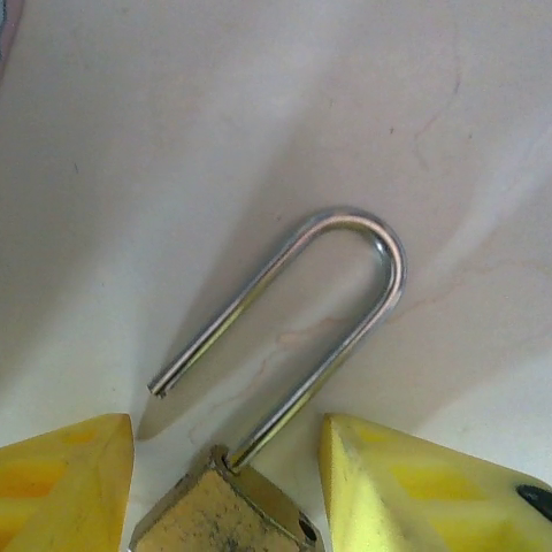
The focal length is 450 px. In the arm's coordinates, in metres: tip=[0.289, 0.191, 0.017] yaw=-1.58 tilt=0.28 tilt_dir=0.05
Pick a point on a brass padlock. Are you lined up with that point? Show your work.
Brass padlock: pixel (217, 519)
Going straight down, the gripper lands at: (227, 438)
Gap right in the image ~ -0.001 m
Gap up in the image ~ -0.011 m
Image right, in the arm's axes = (cos(yaw), sin(yaw)) = (cos(-1.58), sin(-1.58)) = (-0.009, -1.000)
Image up, in the arm's axes = (-sin(yaw), cos(yaw)) = (1.000, -0.009)
Move = gap right * image right + gap up * image up = -0.001 * (-0.009, -1.000) + (-0.011) * (1.000, -0.009) = (-0.011, 0.001) m
Goal = tip + move = (0.289, 0.191) + (-0.011, 0.001) = (0.278, 0.192) m
Length of the move = sqrt((-0.011)**2 + 0.001**2) = 0.011 m
Lined up (within 0.02 m)? 0.011 < 0.02, so yes
